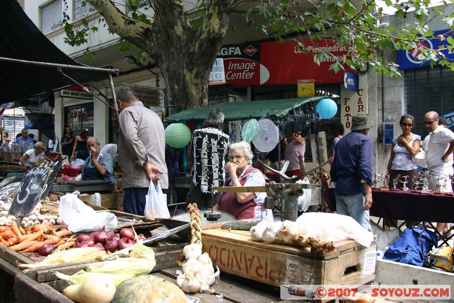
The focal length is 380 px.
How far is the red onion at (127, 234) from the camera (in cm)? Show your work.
Endpoints: (119, 234), (134, 234)
Actual size ≈ 10.6 cm
Size in pixels = 134 - 119 = 15 px
Depth = focal length × actual size / size in pixels = 380 × 10.6 / 15 = 268.5 cm
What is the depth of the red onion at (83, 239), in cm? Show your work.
Endpoints: (76, 241), (91, 236)
Actual size ≈ 11.4 cm
Size in pixels = √((91 - 76)² + (241 - 236)²) = 16 px
Depth = focal length × actual size / size in pixels = 380 × 11.4 / 16 = 270.8 cm
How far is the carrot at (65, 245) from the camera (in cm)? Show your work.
Endpoints: (56, 247), (75, 243)
Actual size ≈ 13.8 cm
Size in pixels = √((75 - 56)² + (247 - 243)²) = 19 px
Depth = focal length × actual size / size in pixels = 380 × 13.8 / 19 = 276.0 cm
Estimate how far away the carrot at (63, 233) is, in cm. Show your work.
Endpoints: (55, 235), (71, 231)
Actual size ≈ 13.1 cm
Size in pixels = √((71 - 55)² + (235 - 231)²) = 16 px
Depth = focal length × actual size / size in pixels = 380 × 13.1 / 16 = 311.1 cm
